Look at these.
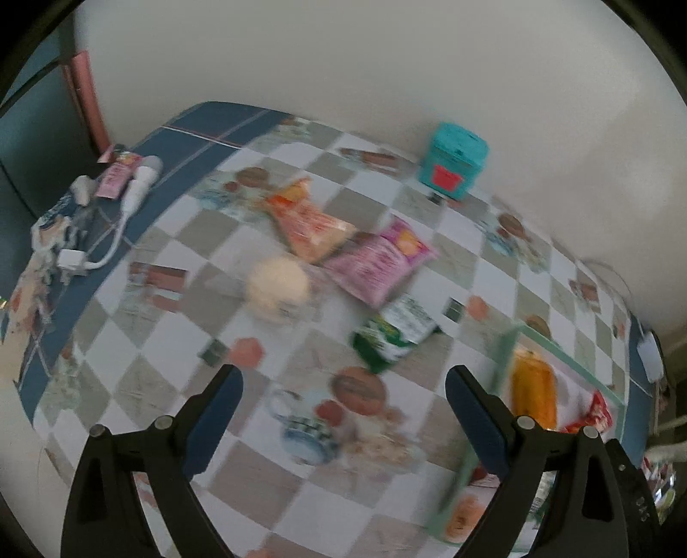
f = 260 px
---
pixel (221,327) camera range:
0.23 meters.
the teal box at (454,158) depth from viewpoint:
0.28 meters.
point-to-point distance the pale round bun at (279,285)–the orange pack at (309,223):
0.07 meters.
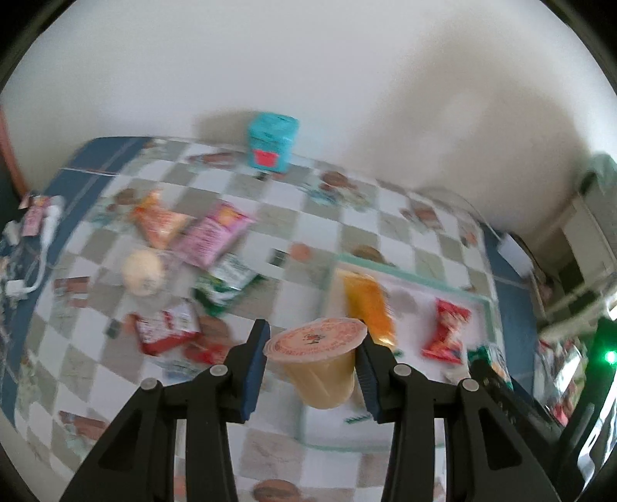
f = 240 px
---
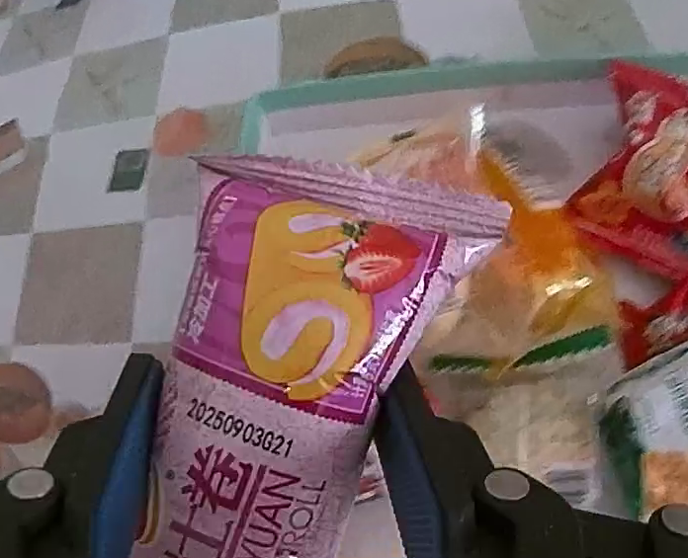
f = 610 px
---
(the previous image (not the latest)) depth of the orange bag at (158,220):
0.27 meters.
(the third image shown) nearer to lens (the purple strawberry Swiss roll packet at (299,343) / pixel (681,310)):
The purple strawberry Swiss roll packet at (299,343).
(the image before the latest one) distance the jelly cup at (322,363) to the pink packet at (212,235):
0.23 meters.
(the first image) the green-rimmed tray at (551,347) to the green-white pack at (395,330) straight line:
0.20 meters.
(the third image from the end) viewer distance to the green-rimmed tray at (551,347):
0.23 meters.
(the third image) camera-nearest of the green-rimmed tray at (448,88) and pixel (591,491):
Pixel (591,491).
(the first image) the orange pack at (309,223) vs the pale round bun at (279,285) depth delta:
0.04 meters.
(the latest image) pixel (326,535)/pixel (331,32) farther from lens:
Pixel (331,32).
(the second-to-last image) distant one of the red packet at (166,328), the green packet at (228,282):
The green packet.
